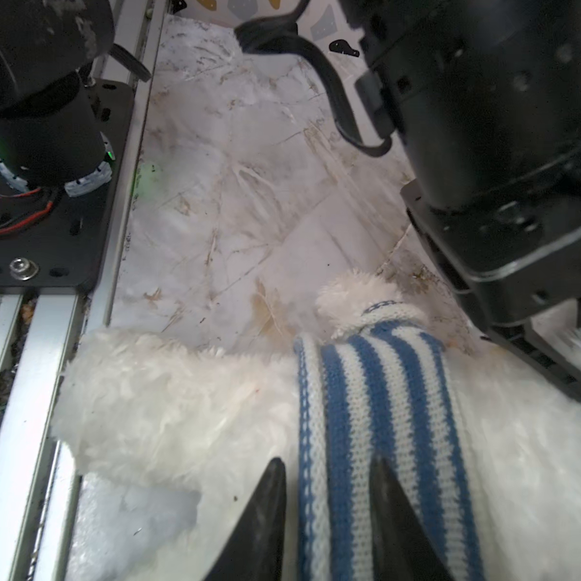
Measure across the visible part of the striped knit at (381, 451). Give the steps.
Real span: about 5.5 cm
Edges: (299, 453), (461, 450)
Span in the image = sqrt((461 - 299)^2 + (453 - 450)^2) = 162 px
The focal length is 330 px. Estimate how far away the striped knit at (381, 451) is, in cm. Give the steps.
Depth = focal length * real span / span in the image = 330 * 5.5 / 162 = 11.2 cm
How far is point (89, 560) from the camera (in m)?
0.16
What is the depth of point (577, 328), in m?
0.13
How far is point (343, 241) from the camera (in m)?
0.30
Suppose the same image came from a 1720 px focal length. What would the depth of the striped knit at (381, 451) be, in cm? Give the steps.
Depth = focal length * real span / span in the image = 1720 * 5.5 / 162 = 58.4 cm
